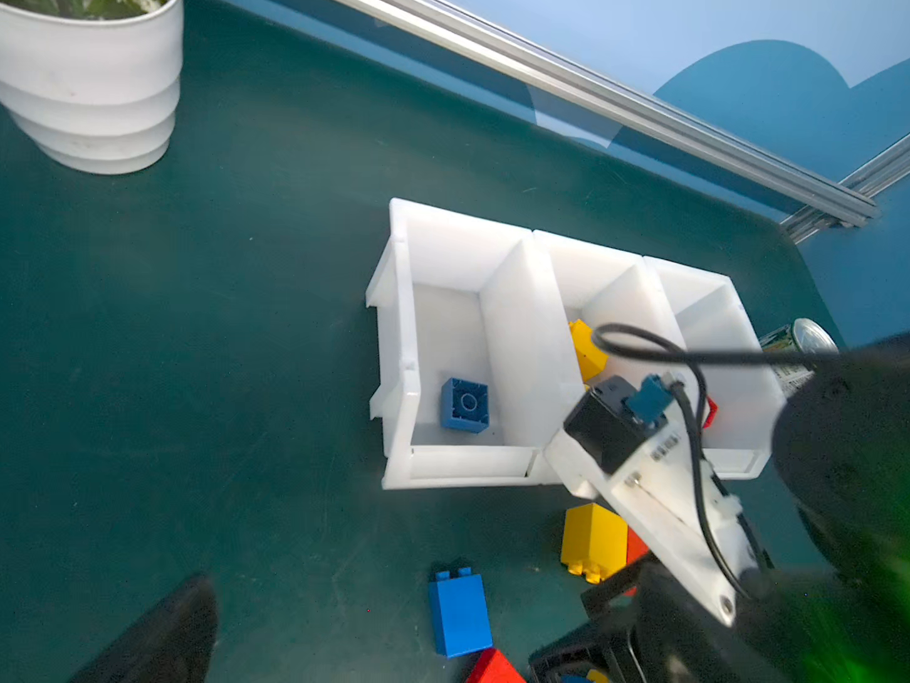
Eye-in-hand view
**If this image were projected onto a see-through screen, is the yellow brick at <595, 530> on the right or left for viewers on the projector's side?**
right

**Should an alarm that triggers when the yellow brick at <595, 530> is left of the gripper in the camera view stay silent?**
yes

